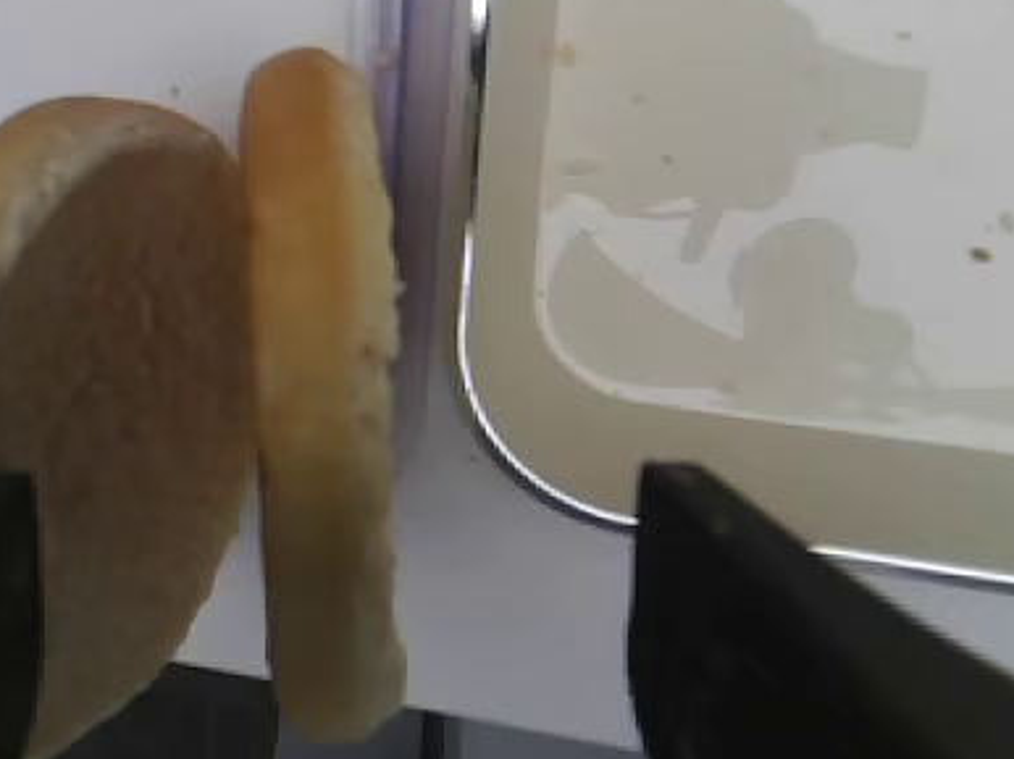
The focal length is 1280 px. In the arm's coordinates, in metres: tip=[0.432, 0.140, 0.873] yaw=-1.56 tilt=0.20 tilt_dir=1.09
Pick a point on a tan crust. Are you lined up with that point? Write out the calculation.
Tan crust: at (327, 284)
Going straight down, the gripper lands at: (354, 505)
Gap right in the image ~ -0.005 m
Gap up in the image ~ 0.021 m
Image right, in the arm's axes = (cos(yaw), sin(yaw)) = (cos(-1.56), sin(-1.56)) = (0.011, -1.000)
Image up, in the arm's axes = (-sin(yaw), cos(yaw)) = (1.000, 0.011)
Move = gap right * image right + gap up * image up = -0.005 * (0.011, -1.000) + 0.021 * (1.000, 0.011) = (0.021, 0.005) m
New position = tip + move = (0.432, 0.140) + (0.021, 0.005) = (0.453, 0.145) m
Distance to move = sqrt(0.021**2 + 0.005**2) = 0.022 m
Lined up (within 0.02 m)? 0.022 >= 0.02, so no
